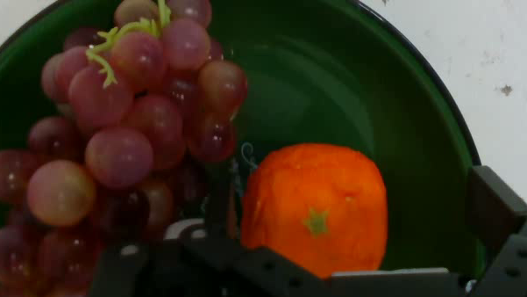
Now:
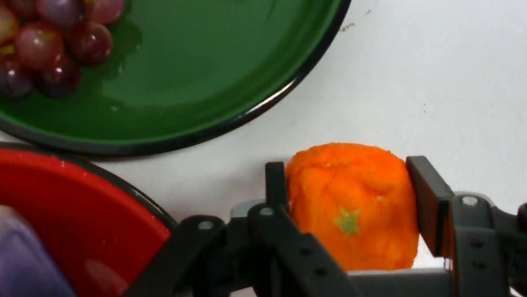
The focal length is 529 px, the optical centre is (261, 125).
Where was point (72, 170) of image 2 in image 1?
out of view
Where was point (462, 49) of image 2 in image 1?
out of view
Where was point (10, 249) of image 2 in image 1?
out of view
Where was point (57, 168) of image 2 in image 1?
out of view
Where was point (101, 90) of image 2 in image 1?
out of view
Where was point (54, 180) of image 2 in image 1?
out of view
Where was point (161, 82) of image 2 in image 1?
out of view
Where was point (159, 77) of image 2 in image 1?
out of view
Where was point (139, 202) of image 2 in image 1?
out of view
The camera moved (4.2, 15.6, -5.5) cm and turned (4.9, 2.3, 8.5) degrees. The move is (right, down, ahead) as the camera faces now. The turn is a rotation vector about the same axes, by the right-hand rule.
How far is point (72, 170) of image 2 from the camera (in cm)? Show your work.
Same point in image 1: out of view, so can't triangulate
Depth: about 21.8 cm
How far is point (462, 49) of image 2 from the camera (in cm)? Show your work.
Same point in image 1: out of view, so can't triangulate
Depth: about 28.0 cm
